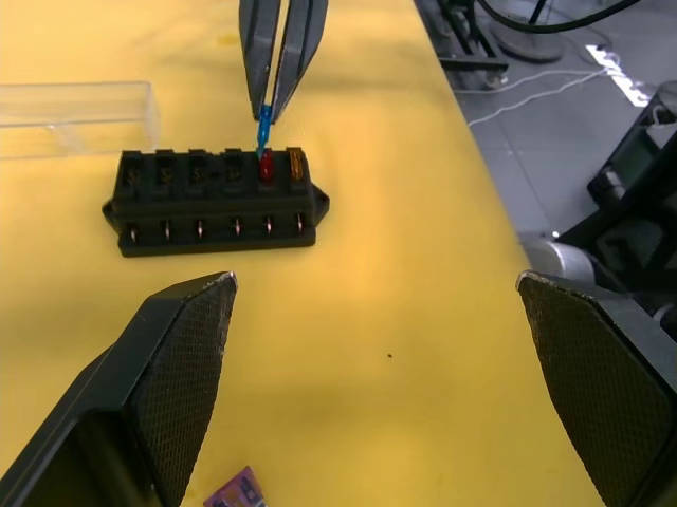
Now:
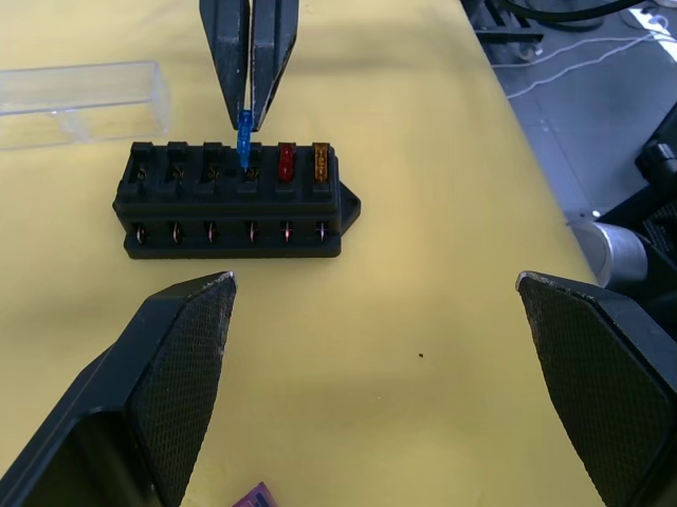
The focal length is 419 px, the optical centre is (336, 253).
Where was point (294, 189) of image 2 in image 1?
[275, 190]
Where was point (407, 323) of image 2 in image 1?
[376, 309]
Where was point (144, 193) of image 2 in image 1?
[138, 195]
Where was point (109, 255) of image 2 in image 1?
[100, 254]
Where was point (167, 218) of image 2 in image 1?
[160, 217]
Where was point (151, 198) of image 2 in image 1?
[146, 198]
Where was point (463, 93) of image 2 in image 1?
[425, 113]
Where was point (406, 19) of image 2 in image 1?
[374, 48]
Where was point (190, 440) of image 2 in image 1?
on the gripper
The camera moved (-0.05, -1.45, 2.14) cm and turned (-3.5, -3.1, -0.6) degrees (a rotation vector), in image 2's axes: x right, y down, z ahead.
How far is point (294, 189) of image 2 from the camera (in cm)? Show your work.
In image 1: (275, 190)
Lens distortion: small
Without the rotation = (275, 190) rotated by (3.5, 3.1, 0.6) degrees = (298, 164)
Disparity in y = 164 - 189 = -25 px
Pixels from centre = 164 - 253 = -89 px
Depth = (focal length · move down - pixels from centre · move ahead) / disparity = (419 · (-1.45) - (-89) · 2.14) / (-25) = (-607.55 - (-190.46)) / (-25) = -417.09 / (-25) = 16.7 cm
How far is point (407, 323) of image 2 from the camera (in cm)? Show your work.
In image 1: (376, 309)
Lens distortion: small
Without the rotation = (376, 309) rotated by (3.5, 3.1, 0.6) degrees = (398, 284)
Disparity in y = 284 - 323 = -39 px
Pixels from centre = 284 - 253 = 31 px
Depth = (focal length · move down - pixels from centre · move ahead) / disparity = (419 · (-1.45) - 31 · 2.14) / (-39) = (-607.55 - 66.34) / (-39) = -673.89 / (-39) = 17.3 cm
